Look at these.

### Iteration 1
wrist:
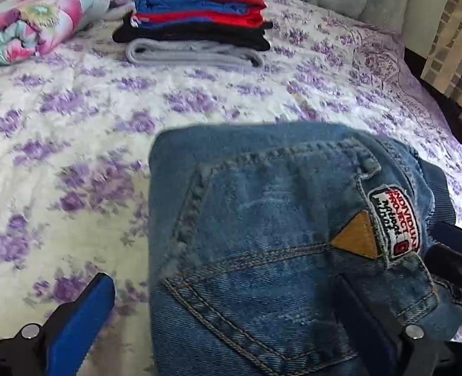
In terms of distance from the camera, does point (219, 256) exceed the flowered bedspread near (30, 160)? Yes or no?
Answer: No.
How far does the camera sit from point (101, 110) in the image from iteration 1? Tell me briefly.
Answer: 25.7cm.

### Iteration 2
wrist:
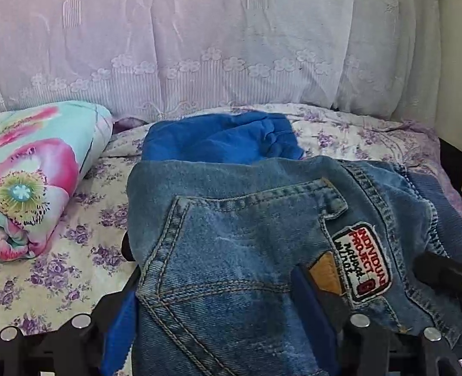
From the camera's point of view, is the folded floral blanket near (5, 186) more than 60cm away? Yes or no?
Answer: No.
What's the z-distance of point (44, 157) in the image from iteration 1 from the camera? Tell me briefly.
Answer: 19.0cm.
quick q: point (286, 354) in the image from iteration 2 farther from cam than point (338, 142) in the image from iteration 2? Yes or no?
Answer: No.
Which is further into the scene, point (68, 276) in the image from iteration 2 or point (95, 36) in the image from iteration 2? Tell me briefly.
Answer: point (95, 36) in the image from iteration 2
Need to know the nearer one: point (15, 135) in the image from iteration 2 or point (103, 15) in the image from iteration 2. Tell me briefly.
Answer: Looks like point (15, 135) in the image from iteration 2.
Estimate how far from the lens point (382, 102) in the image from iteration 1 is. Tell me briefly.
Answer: The depth is 52.8cm.
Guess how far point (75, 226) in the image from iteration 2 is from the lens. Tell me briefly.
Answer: I'd say 37.5cm.
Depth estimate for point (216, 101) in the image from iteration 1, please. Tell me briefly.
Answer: 31.2cm or so.
